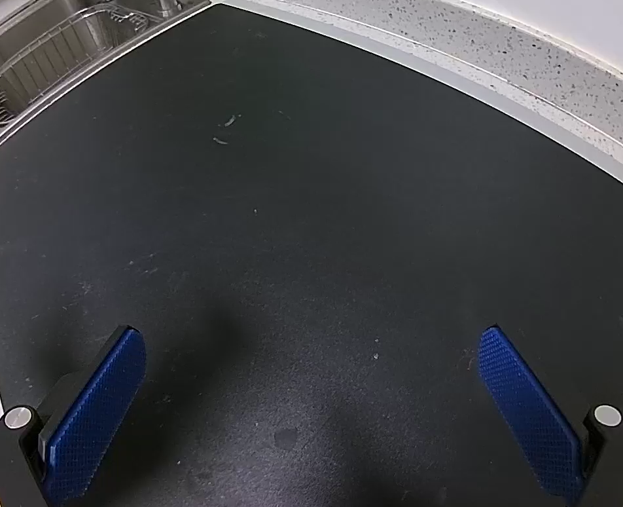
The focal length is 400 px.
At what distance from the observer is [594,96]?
265 mm

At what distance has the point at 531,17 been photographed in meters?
0.270

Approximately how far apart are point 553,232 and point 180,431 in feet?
0.874

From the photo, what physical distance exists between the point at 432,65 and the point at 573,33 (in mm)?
146

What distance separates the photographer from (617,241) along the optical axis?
0.749ft

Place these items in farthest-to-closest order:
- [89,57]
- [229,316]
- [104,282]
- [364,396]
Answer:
[89,57] > [104,282] > [229,316] > [364,396]

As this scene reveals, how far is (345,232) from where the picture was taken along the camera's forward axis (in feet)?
0.856

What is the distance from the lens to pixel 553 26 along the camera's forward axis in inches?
10.22

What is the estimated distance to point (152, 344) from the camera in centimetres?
23.3

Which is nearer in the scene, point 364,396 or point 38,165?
point 364,396

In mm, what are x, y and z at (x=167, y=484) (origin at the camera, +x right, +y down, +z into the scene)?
(-78, 129, 186)

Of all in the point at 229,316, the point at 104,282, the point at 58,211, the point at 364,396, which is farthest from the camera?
the point at 58,211

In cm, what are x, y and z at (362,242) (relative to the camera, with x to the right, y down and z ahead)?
(3.2, -0.7, 25.5)

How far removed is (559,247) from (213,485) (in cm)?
25.7

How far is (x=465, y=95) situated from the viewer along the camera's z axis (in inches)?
12.68

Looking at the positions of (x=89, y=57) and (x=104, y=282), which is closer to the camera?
(x=104, y=282)

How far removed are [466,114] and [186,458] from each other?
12.86 inches

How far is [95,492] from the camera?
0.183m

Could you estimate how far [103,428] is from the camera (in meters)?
0.083

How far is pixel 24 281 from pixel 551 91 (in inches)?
19.13

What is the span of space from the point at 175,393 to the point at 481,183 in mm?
247

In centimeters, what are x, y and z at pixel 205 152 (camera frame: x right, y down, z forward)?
(-8.8, -8.3, 31.8)
